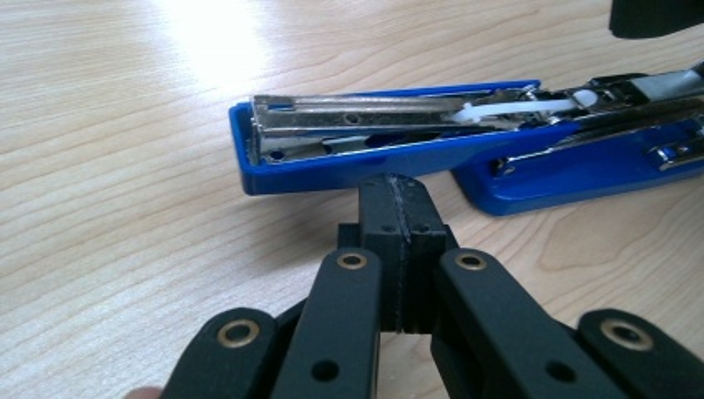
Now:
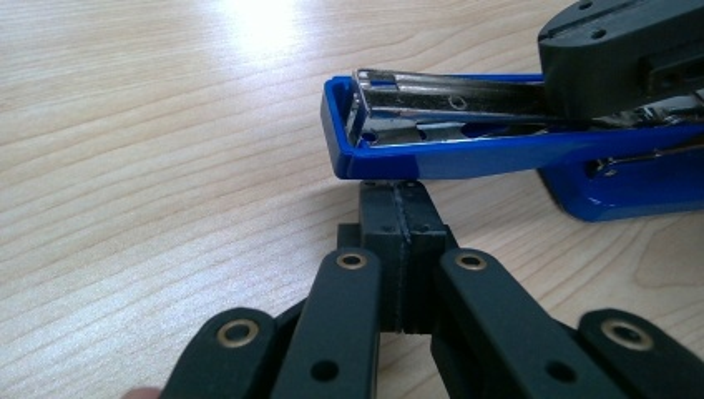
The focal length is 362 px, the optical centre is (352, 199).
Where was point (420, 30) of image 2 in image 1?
[346, 51]
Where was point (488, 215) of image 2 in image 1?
hidden
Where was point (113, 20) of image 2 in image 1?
[34, 52]
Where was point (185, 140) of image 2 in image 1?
[109, 165]
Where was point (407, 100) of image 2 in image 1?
[302, 120]
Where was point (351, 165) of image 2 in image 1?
[254, 182]
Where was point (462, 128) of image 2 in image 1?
[365, 141]
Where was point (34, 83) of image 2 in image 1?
out of view
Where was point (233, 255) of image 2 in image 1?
[156, 272]
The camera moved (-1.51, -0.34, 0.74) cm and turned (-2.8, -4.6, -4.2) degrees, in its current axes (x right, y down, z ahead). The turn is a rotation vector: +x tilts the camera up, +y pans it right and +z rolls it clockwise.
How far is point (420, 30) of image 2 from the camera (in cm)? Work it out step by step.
Same point in image 1: (346, 51)
Lens distortion: small
Corrected for the turn = (346, 51) rotated by (2.8, 4.6, 4.2) degrees = (387, 30)
Shift in x = 387 - 420 = -33 px
Pixels from centre = 387 - 352 = 35 px
Depth = (focal length * move right - pixels from centre * move ahead) / shift = (362 * (-1.51) - 35 * 0.74) / (-33) = (-546.62 - 25.9) / (-33) = -572.52 / (-33) = 17.3 cm
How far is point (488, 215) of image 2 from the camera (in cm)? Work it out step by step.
Same point in image 1: hidden, so can't triangulate
Depth by eye: about 12.1 cm
